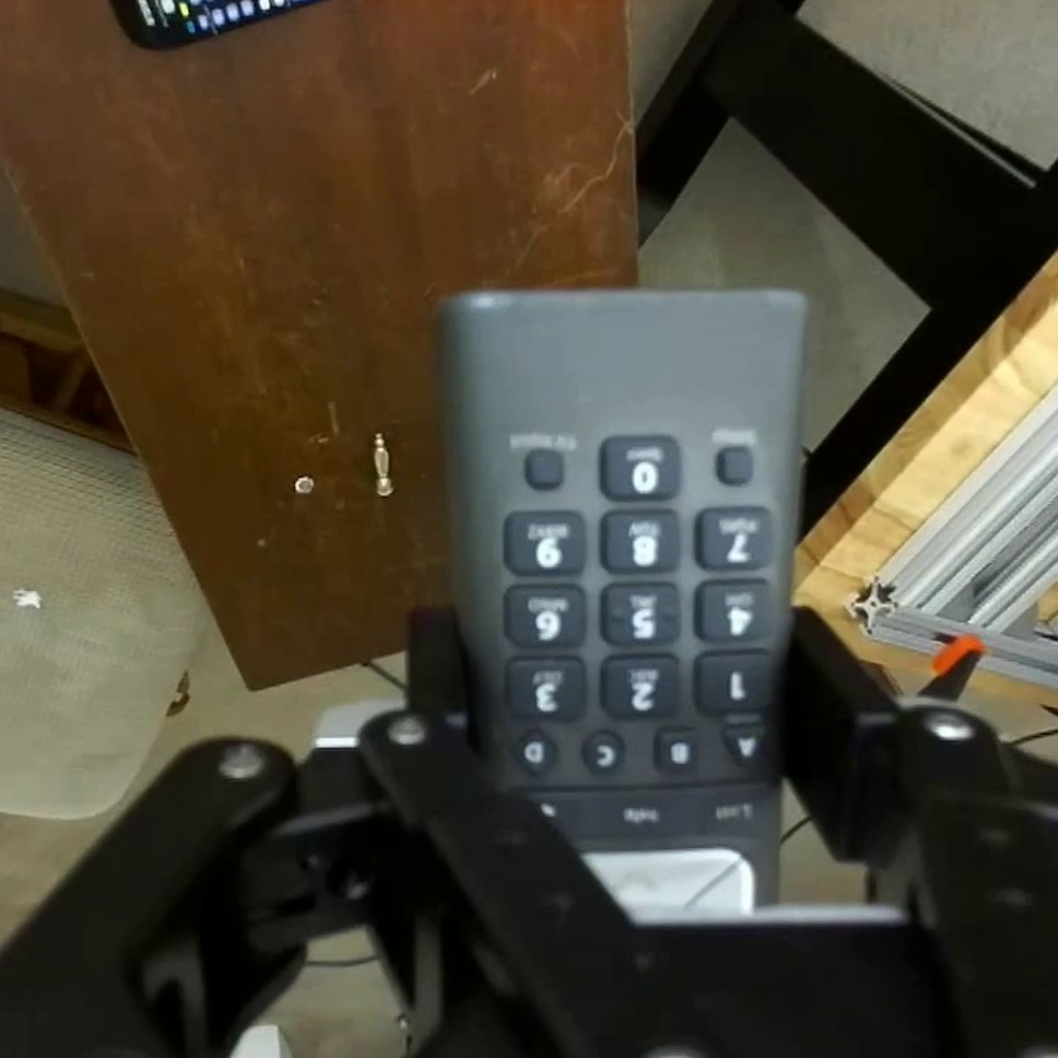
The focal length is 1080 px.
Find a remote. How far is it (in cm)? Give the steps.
Position in the image: (619, 391)
Edges: (623, 291), (623, 875)
Apparent size = 875 − 291 = 584 px
Physical size ≈ 8.0 cm
Depth = focal length × physical size ÷ apparent size = 1080 × 8.0 ÷ 584 = 14.8 cm
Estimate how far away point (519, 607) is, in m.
0.145
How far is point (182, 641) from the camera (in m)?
1.186
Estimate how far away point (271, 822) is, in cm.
11.1
